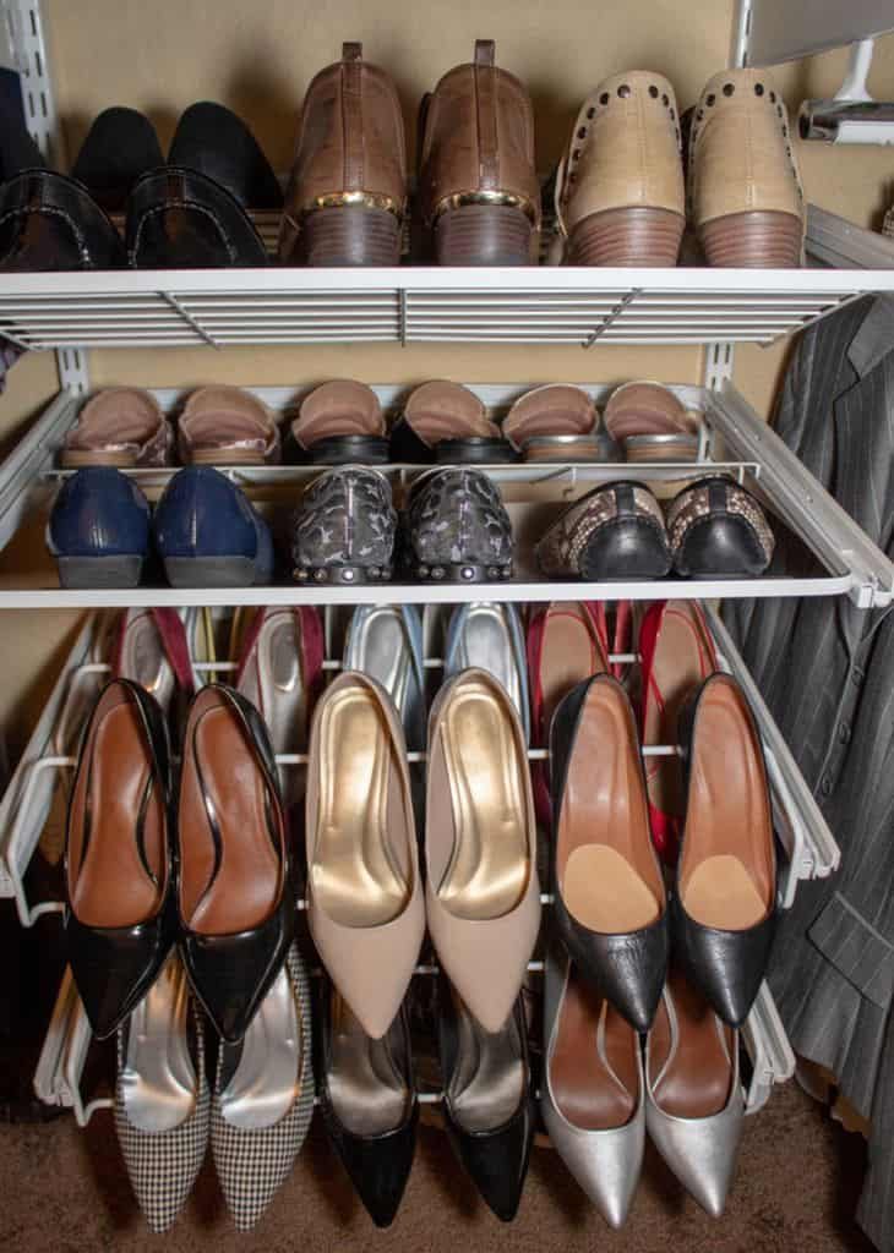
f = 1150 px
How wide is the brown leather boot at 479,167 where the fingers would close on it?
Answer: 7.0 centimeters
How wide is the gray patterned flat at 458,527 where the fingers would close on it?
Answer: 7.8 centimeters
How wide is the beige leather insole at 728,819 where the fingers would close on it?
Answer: 6.0 centimeters
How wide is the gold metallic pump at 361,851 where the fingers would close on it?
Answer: 7.5 centimeters
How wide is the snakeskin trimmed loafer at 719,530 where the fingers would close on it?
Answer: 7.5 centimeters
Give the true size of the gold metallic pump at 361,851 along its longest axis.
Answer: 26.1 centimeters
